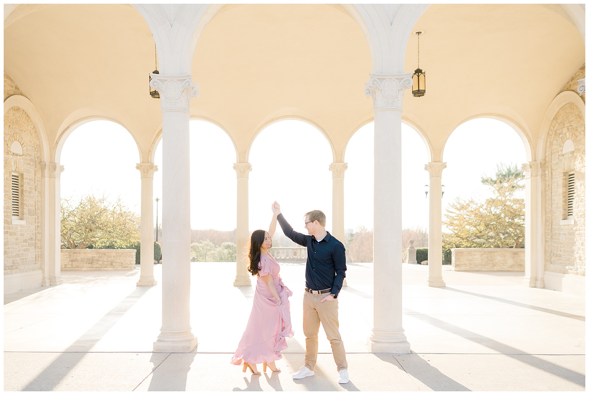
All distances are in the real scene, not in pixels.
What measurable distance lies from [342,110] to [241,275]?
5845 mm

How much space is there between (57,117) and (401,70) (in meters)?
10.8

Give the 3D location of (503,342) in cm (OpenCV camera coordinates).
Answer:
(315, 220, 673)

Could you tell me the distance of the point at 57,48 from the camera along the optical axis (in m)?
10.7

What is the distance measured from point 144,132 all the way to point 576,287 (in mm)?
13000

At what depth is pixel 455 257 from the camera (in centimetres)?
1959

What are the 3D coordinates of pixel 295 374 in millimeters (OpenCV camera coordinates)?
(15, 1990, 5012)

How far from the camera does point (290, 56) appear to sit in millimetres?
11336

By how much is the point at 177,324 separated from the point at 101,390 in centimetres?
160

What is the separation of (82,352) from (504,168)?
31.8 meters

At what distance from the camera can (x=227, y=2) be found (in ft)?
20.7

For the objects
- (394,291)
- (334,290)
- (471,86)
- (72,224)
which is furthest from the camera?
(72,224)

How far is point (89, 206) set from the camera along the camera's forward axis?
23.0 m

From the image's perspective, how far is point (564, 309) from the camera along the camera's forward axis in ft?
31.8

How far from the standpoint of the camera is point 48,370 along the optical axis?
533cm

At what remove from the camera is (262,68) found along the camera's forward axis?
11781 mm

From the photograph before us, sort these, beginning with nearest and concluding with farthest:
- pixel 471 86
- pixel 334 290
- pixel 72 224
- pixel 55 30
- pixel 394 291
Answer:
pixel 334 290 < pixel 394 291 < pixel 55 30 < pixel 471 86 < pixel 72 224

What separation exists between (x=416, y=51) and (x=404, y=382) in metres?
8.34

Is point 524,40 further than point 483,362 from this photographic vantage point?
Yes

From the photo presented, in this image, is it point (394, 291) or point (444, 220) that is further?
point (444, 220)

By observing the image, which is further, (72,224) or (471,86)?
(72,224)

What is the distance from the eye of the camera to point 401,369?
5.38m

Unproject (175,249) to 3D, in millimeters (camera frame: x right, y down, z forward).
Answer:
(-1676, 736, 6262)
